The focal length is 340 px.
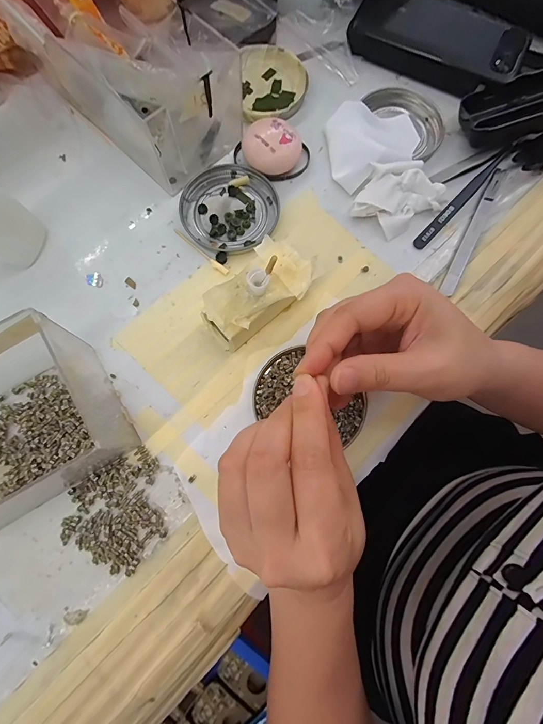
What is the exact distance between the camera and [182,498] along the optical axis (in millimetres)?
233

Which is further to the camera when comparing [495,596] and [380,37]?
[380,37]

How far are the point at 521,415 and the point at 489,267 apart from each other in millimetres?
120

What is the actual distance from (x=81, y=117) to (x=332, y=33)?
9.89 inches

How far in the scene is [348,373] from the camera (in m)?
0.169

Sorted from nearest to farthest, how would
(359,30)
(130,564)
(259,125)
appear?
1. (130,564)
2. (259,125)
3. (359,30)

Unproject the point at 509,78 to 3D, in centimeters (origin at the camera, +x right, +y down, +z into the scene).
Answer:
(20.7, -24.6, 29.2)

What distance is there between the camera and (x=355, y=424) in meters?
0.237

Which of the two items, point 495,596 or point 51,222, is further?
point 51,222

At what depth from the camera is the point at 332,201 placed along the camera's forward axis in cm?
28.9

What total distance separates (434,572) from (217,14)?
1.779ft

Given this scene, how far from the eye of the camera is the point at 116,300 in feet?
0.865

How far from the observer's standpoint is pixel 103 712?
0.655 feet

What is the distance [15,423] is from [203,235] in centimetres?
19.5

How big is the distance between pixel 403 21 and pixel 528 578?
0.446 m

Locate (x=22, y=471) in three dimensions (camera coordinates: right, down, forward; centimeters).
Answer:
(-16.7, 7.3, 22.7)

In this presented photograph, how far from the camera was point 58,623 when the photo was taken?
0.215m

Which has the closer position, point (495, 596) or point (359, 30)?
point (495, 596)

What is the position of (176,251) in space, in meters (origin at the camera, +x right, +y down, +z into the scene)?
(-0.077, -0.089, 0.274)

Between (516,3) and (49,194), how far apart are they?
1.568ft

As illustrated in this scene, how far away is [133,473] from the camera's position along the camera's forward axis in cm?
23.3

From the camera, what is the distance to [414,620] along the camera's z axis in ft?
0.865

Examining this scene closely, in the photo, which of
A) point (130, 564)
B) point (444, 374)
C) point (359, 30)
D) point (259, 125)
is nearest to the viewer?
point (444, 374)
